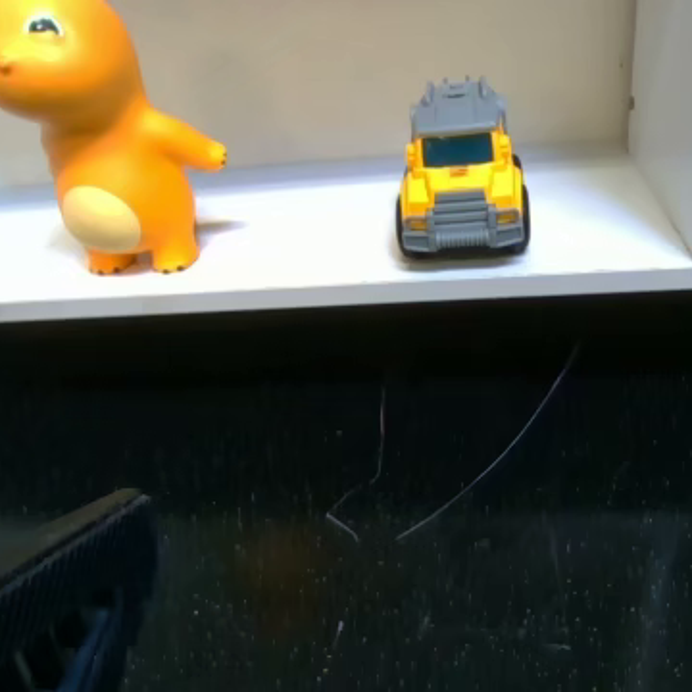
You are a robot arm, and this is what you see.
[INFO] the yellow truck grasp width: 5 centimetres
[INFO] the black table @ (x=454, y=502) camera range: 30 centimetres
